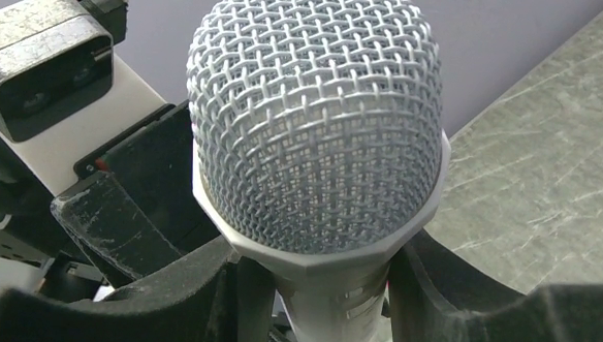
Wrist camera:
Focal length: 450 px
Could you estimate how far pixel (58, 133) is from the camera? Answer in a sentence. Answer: The photo places pixel (58, 133) at a depth of 0.174m.
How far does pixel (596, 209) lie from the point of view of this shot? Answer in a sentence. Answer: From where the picture was taken, pixel (596, 209) is about 0.468m away.
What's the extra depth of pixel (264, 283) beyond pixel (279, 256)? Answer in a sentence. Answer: Subtracting the depth of pixel (279, 256) from that of pixel (264, 283) gives 0.032m.
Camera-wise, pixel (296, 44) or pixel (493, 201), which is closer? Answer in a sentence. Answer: Of pixel (296, 44) and pixel (493, 201), nearest the camera position is pixel (296, 44).
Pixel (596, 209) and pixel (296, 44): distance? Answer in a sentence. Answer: As the crow flies, pixel (596, 209) to pixel (296, 44) is 0.521m.
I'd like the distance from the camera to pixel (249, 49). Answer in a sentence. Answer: The z-distance from the camera to pixel (249, 49) is 0.071m.
